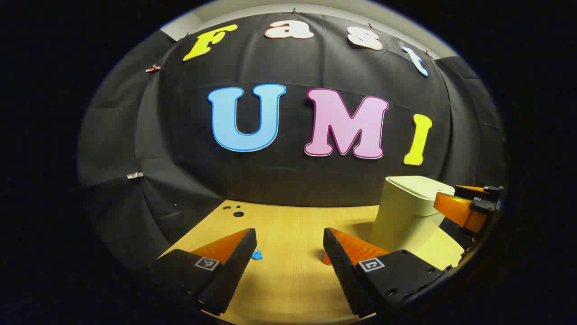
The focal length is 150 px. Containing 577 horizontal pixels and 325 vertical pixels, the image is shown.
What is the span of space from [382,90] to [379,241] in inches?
26.41

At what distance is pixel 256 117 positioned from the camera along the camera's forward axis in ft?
1.77

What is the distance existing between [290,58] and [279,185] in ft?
2.16

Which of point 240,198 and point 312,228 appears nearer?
point 312,228

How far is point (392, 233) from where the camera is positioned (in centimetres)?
27.3

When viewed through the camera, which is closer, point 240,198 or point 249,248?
point 249,248

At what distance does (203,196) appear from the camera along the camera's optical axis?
26.30 inches

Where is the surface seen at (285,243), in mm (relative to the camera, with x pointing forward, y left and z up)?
(440, 11, -301)

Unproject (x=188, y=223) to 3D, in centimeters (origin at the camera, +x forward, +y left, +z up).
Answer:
(60.0, 54.9, -35.2)

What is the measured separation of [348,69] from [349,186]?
2.020ft

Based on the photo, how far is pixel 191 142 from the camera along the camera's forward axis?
566 mm

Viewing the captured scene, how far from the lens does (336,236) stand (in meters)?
0.12

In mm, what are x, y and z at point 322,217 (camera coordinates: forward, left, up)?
(603, -153, -261)

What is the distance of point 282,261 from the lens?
0.35 meters

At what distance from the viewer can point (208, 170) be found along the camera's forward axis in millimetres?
623

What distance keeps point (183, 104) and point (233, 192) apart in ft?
1.89

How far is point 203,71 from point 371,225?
1.12m

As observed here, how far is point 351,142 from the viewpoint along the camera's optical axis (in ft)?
1.82

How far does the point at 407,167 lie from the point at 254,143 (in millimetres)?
697

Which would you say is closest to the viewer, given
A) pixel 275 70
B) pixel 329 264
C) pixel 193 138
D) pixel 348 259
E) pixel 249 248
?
pixel 348 259

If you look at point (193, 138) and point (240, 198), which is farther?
point (240, 198)

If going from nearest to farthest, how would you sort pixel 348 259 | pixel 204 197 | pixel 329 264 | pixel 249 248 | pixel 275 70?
pixel 348 259 → pixel 249 248 → pixel 329 264 → pixel 275 70 → pixel 204 197

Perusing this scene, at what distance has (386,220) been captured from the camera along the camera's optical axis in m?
0.32
